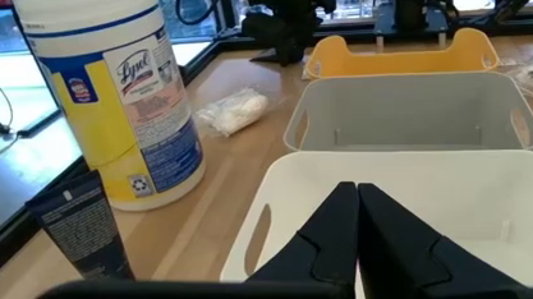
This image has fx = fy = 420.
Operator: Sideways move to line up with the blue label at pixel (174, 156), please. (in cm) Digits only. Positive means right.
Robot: -14.6
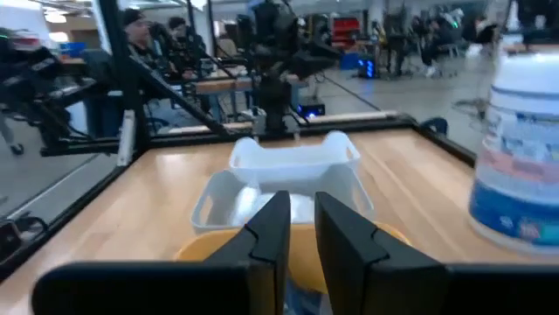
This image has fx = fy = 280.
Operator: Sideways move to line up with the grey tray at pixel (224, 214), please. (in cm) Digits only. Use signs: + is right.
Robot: -8.4
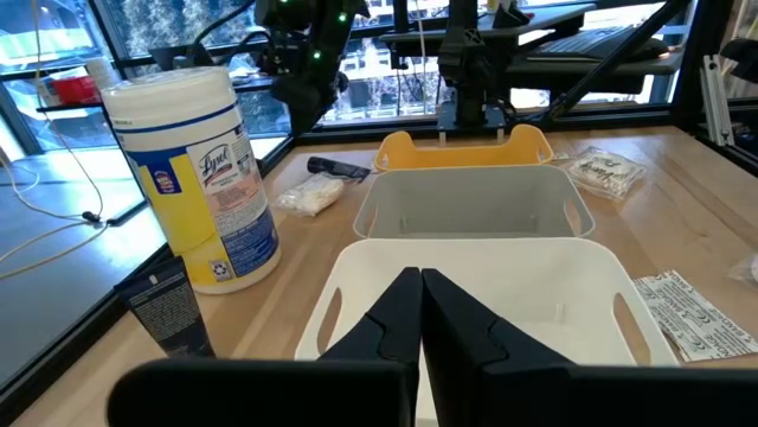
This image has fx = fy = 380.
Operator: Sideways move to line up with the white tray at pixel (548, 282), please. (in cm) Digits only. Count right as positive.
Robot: 11.5
